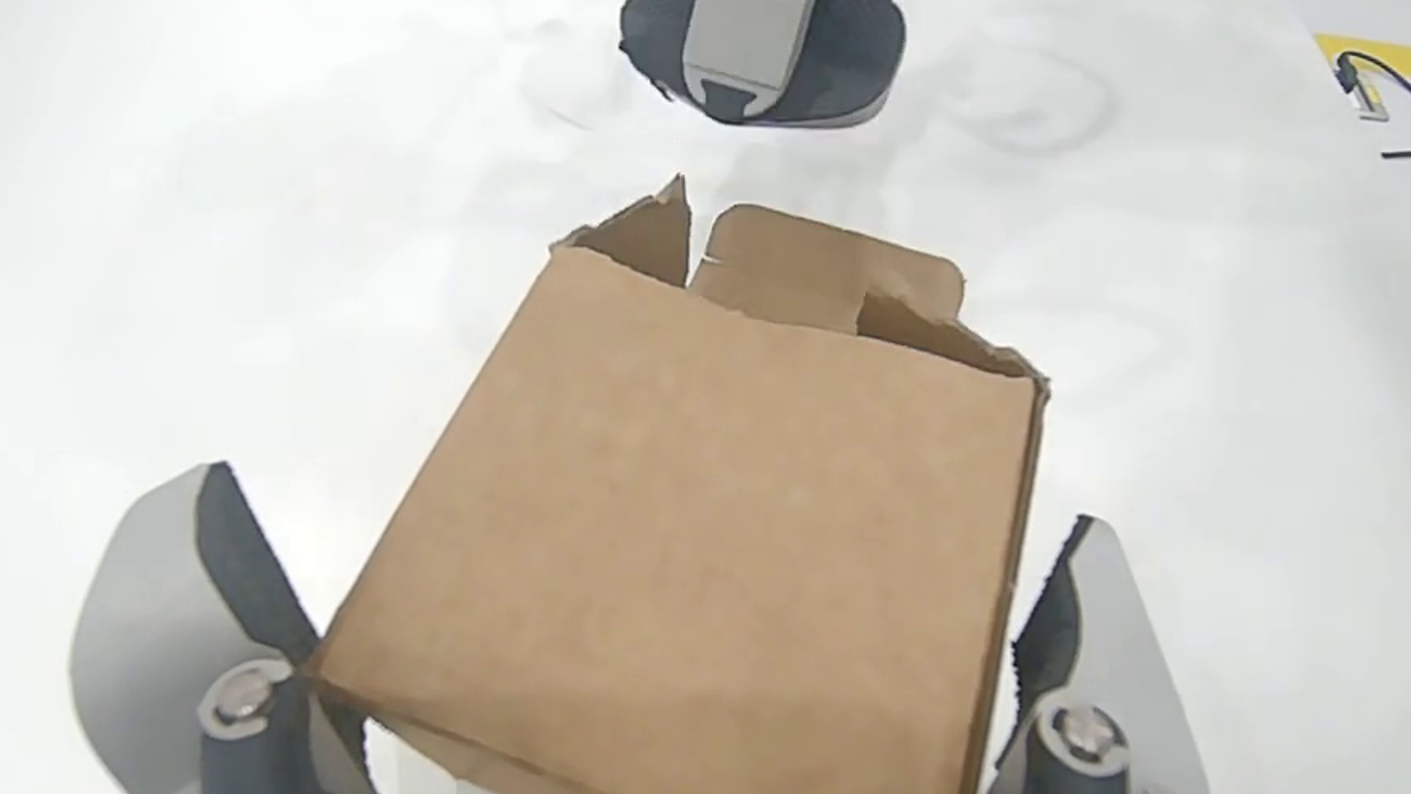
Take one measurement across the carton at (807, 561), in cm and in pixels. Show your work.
Actual span ≈ 8.0 cm
Edges: (450, 423), (1005, 638)
Span in the image = √((1005 - 450)² + (638 - 423)²) = 595 px
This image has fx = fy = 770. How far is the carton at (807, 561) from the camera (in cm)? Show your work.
Depth = focal length × actual span / span in the image = 770 × 8.0 / 595 = 10.4 cm
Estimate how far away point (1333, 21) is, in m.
1.331
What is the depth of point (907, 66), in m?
0.291
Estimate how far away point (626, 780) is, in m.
0.085
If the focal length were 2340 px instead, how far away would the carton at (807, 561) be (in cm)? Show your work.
Depth = focal length × actual span / span in the image = 2340 × 8.0 / 595 = 31.5 cm
